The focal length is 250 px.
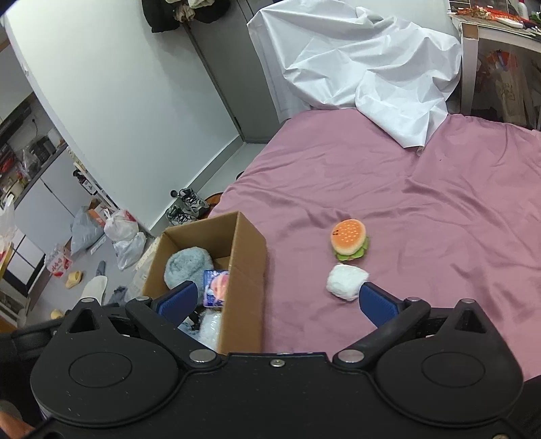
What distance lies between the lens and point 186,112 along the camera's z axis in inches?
52.61

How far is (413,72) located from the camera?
0.518m

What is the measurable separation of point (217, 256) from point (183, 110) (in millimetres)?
1238

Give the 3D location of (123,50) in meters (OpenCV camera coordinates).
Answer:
(-0.801, -0.902, 0.903)

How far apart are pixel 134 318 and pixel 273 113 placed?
1.494m

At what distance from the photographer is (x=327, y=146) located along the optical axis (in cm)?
52.3

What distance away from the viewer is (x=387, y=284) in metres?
0.283

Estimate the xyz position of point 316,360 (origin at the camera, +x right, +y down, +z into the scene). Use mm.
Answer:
(10, 35, 57)

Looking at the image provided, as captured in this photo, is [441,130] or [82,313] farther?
[441,130]

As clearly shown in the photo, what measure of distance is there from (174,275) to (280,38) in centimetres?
69.5

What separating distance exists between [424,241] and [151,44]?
1529 mm

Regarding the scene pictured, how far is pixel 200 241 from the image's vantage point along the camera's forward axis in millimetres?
392

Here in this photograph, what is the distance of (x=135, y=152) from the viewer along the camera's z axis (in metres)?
1.161

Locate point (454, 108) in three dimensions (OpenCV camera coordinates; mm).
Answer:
(477, -307, 501)

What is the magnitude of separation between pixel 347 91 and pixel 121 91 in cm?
111.1

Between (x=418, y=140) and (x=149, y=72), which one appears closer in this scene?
(x=418, y=140)

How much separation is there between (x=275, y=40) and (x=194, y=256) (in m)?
0.643

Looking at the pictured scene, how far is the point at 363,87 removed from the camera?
1.883 ft

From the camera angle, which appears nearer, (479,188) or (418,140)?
(479,188)

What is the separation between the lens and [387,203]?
366mm

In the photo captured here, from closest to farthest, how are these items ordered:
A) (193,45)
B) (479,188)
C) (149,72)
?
(479,188) → (149,72) → (193,45)

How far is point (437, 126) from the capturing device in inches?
16.50

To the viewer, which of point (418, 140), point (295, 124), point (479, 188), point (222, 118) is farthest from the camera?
point (222, 118)
